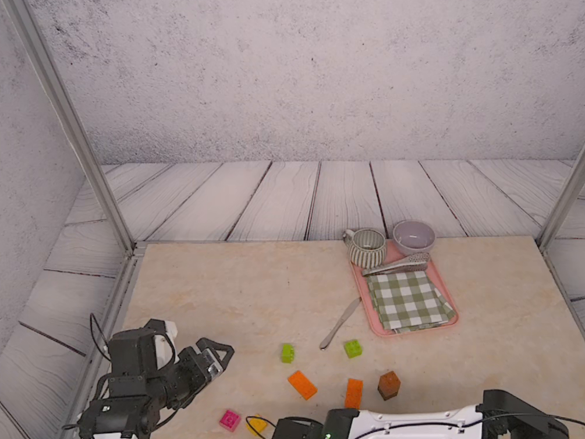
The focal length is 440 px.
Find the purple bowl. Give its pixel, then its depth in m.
(415, 237), 1.204 m
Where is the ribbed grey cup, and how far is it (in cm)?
(368, 247), 112.9 cm
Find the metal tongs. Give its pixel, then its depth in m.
(415, 262), 1.128 m
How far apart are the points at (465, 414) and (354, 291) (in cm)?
64.2
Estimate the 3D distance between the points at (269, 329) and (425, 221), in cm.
53.0
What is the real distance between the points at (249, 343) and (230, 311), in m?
0.109
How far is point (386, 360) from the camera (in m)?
1.000
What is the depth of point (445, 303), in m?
1.087
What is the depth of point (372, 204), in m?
1.184
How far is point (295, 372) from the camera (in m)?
0.973
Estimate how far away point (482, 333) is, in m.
1.050
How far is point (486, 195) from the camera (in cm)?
116.5
